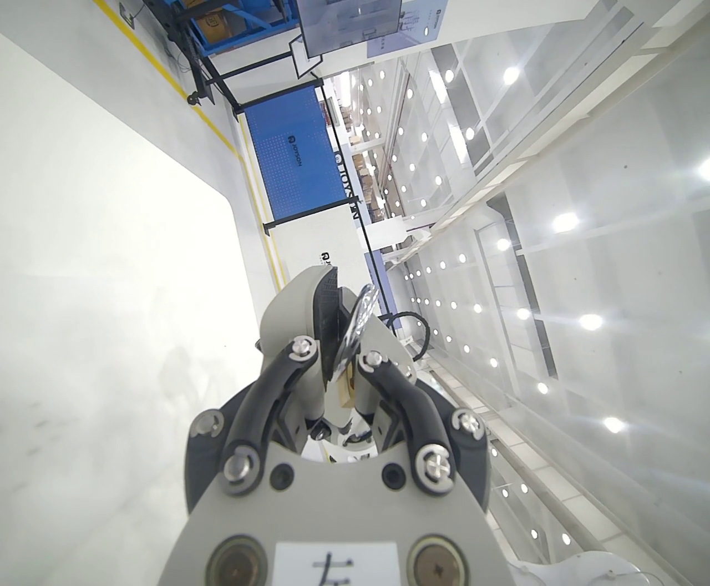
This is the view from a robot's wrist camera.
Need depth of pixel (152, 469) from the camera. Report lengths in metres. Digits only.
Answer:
0.25
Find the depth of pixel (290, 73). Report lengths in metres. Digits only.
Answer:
2.83
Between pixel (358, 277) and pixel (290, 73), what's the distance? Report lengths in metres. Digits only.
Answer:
2.39
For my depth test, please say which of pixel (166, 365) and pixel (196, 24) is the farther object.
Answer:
pixel (196, 24)
